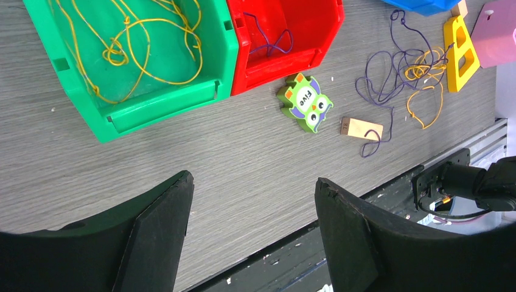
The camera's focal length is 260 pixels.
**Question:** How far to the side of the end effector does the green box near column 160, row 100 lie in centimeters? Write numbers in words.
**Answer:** Eight centimetres to the left

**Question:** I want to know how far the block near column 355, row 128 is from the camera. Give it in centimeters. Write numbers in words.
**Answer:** Thirty-seven centimetres

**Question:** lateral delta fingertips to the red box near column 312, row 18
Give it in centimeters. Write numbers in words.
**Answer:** Six centimetres to the right

